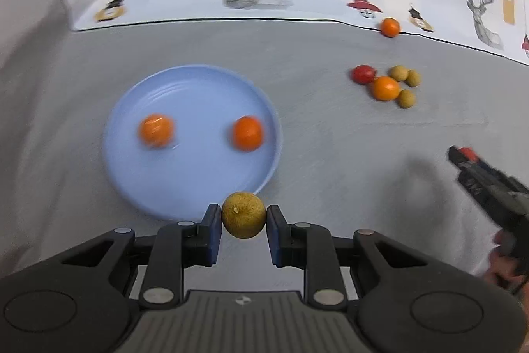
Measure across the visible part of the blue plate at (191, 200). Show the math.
Real size ≈ 19.9 cm
Edges: (109, 177), (271, 104)
Apparent size = √((271 - 109)² + (177 - 104)²) = 178 px
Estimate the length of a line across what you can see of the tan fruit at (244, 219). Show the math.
Real size ≈ 2.3 cm
Edges: (244, 191), (244, 239)
Apparent size = 239 - 191 = 48 px
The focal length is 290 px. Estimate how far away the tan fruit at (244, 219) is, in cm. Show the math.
Distance from the camera = focal length · real size / apparent size = 290 · 2.3 / 48 = 13.9 cm
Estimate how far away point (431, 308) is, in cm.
4.8
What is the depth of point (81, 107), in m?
0.338
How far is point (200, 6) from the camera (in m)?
0.459
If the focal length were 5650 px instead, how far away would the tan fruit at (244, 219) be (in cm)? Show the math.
Distance from the camera = focal length · real size / apparent size = 5650 · 2.3 / 48 = 270.7 cm
